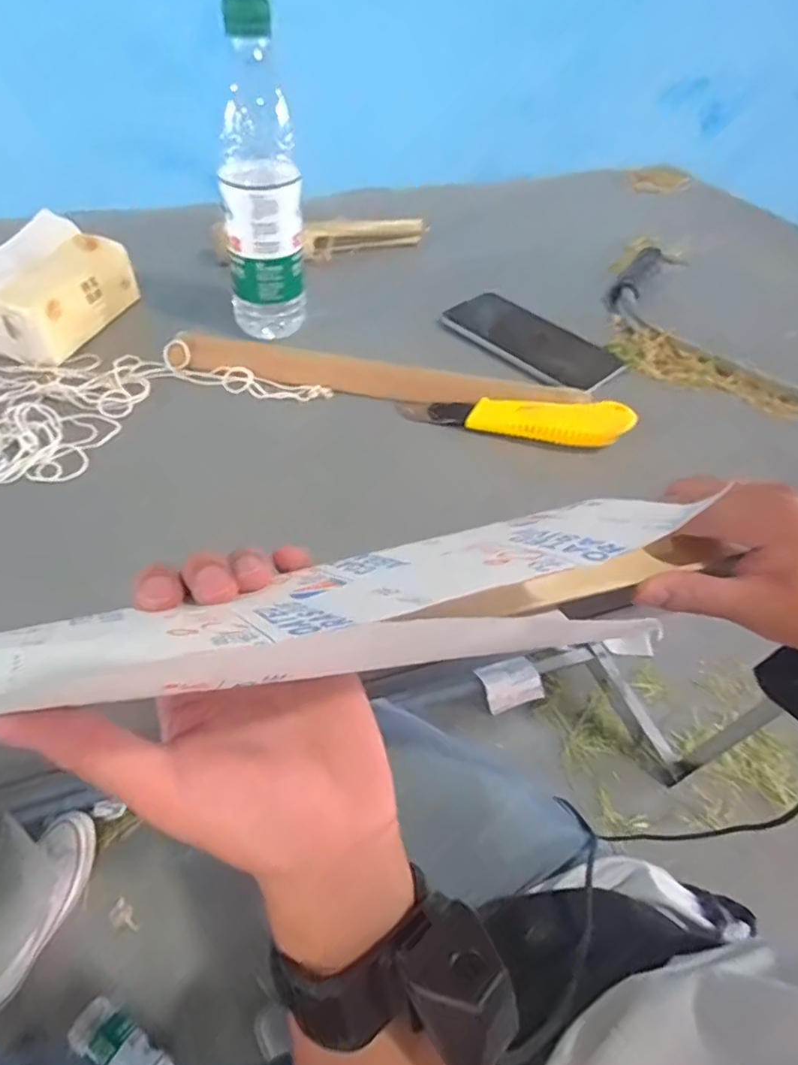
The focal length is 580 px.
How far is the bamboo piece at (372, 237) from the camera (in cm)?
63.6
